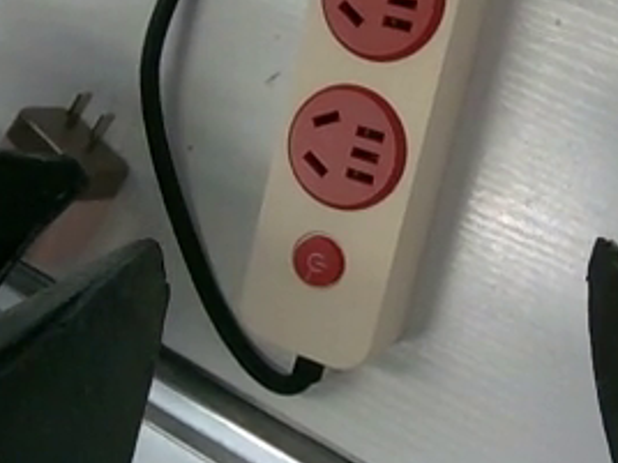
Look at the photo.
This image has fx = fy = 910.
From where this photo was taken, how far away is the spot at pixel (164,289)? around 15.5 cm
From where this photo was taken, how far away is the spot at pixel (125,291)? around 13.4 cm
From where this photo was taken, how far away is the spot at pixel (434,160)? around 26.7 cm
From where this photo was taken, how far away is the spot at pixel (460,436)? around 29.2 cm
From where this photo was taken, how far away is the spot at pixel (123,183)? around 34.8 cm
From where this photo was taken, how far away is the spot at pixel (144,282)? around 14.2 cm
